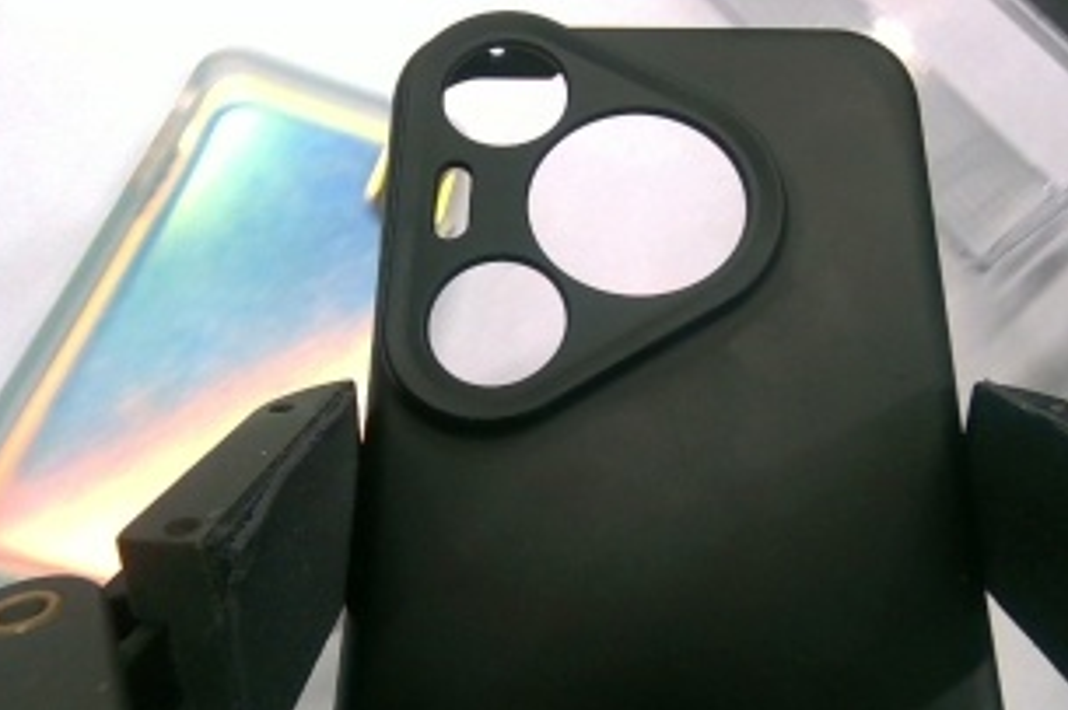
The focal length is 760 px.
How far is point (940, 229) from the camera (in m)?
0.298
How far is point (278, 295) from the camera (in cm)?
18.6
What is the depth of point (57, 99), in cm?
19.0
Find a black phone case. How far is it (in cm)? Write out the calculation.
Position in the image: (667, 627)
Opposite edges: (368, 422), (956, 426)
Size in the image = sqrt((956 - 368)**2 + (426 - 422)**2) = 588 px
Physical size ~ 7.2 cm
Distance = focal length * physical size / size in the image = 760 * 7.2 / 588 = 9.3 cm
